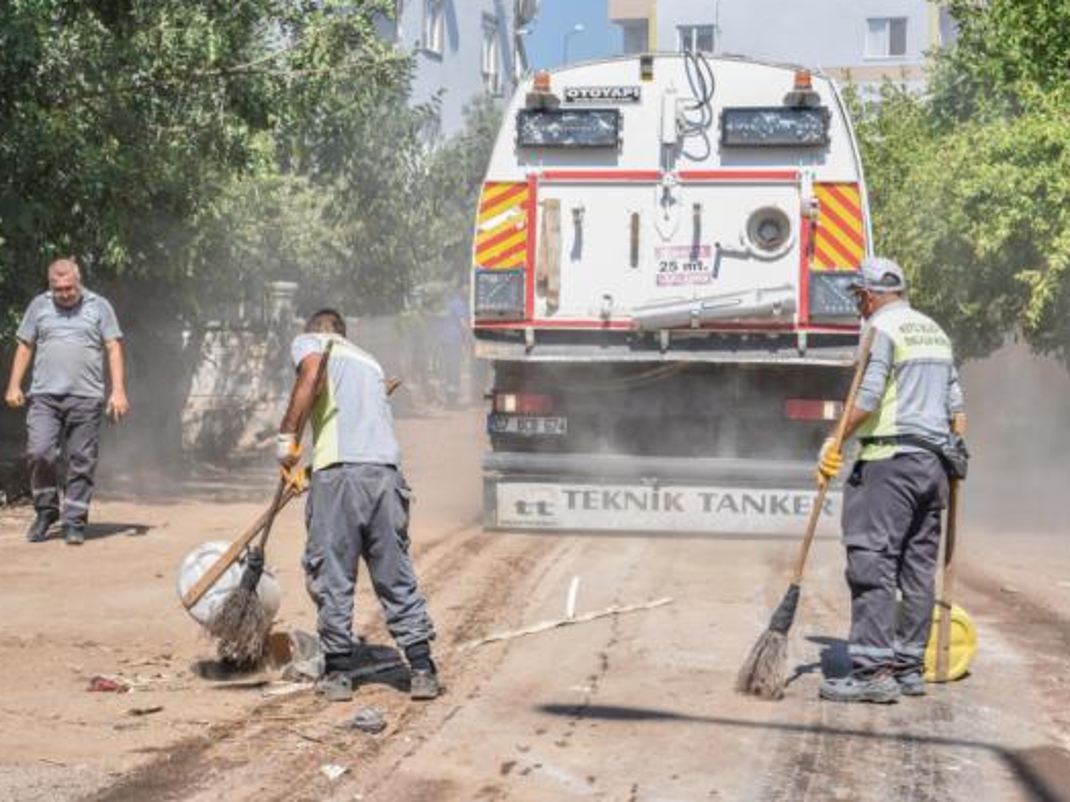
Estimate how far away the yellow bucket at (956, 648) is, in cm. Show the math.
Edges: (962, 607), (947, 680)
Physical span ≈ 32.1 cm
Span in the image = √((962 − 947)² + (680 − 607)²) = 75 px
Focal length ≈ 1860 px
Distance = focal length × physical span ÷ span in the image = 1860 × 32.1 ÷ 75 = 796.1 cm
